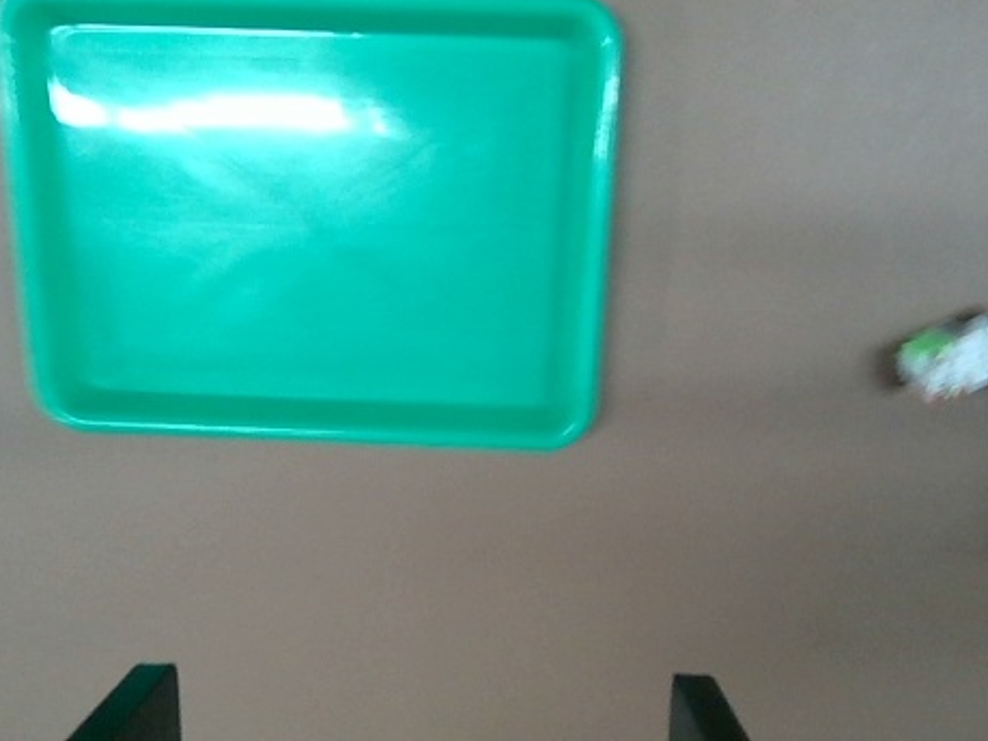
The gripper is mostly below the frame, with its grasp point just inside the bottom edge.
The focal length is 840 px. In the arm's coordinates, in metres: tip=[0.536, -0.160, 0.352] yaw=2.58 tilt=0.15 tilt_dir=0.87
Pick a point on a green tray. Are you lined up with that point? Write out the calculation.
Green tray: pixel (311, 212)
Spot straight below the gripper: (472, 371)
Gap right in the image ≈ -0.092 m
Gap up in the image ≈ 0.098 m
Image right, in the arm's axes = (cos(yaw), sin(yaw)) = (cos(2.58), sin(2.58)) = (-0.846, 0.533)
Image up, in the arm's axes = (-sin(yaw), cos(yaw)) = (-0.533, -0.846)
Move = gap right × image right + gap up × image up = -0.092 × (-0.846, 0.533) + 0.098 × (-0.533, -0.846) = (0.026, -0.132) m
Goal = tip + move = (0.536, -0.160) + (0.026, -0.132) = (0.562, -0.292) m
Length of the move = √(0.026² + (-0.132)²) = 0.135 m
Lined up (within 0.02 m)? 0.135 ≥ 0.02, so no
